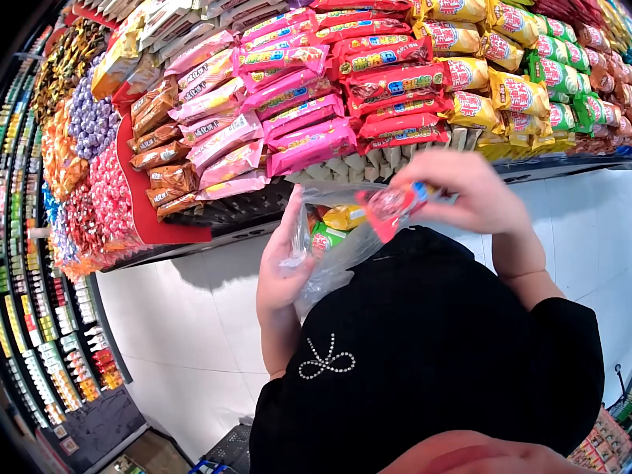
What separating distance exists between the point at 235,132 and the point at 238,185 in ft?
0.279

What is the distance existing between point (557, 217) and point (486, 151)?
4.892 ft

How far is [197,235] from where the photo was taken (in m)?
0.529

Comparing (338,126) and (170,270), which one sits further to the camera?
(170,270)

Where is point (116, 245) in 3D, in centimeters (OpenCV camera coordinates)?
(-59.3, 1.8, 53.7)

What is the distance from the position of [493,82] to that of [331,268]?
1.132 ft

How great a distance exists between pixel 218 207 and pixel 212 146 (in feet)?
0.482

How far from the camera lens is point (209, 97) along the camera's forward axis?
0.905 feet

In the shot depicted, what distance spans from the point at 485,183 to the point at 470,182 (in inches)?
0.63

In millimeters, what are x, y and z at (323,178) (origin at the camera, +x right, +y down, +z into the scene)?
(11, -97, 395)

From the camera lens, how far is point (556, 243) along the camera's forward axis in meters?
1.037

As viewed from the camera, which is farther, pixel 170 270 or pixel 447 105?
pixel 170 270

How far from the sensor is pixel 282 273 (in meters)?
0.258

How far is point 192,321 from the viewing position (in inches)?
67.30

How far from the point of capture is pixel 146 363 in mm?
1742

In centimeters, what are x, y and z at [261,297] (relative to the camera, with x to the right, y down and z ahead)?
(-6.7, 7.3, 28.4)

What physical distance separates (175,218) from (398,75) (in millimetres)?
456

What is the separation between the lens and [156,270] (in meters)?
1.825

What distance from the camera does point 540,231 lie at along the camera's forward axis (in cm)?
114.1

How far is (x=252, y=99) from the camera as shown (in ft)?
0.871
